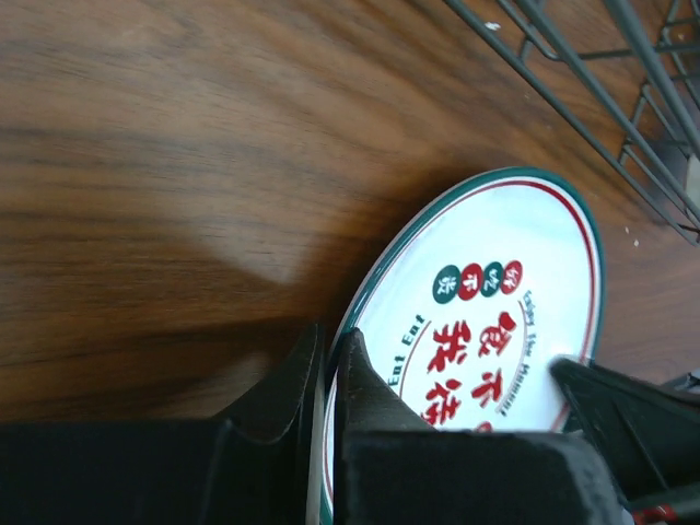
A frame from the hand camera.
Query: What's the approach distance from the fingertips to the white dark-green-rimmed plate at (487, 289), in cm?
Result: 4.4 cm
Query: To center the gripper on the white dark-green-rimmed plate, go left or right?
Result: right
